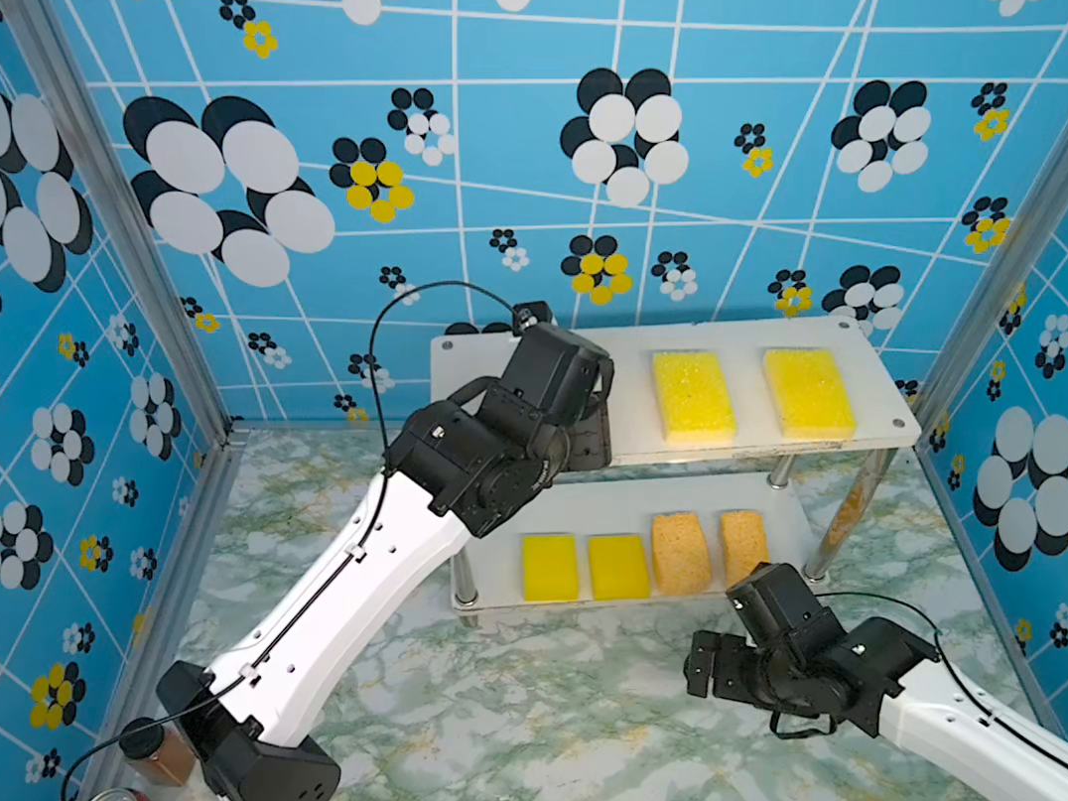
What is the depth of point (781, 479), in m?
1.057
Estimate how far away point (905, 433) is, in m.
0.747
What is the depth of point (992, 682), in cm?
93.8
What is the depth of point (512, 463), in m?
0.486
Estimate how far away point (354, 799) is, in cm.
85.4
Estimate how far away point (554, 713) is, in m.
0.919
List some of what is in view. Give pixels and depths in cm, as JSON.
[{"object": "yellow sponge", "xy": [548, 562], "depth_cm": 97.2}]
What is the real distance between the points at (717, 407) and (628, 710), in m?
0.409
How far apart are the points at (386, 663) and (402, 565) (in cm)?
54.3
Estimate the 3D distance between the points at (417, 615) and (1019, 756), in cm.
70.9
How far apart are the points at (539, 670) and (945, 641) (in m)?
0.543
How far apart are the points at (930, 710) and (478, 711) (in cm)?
54.3
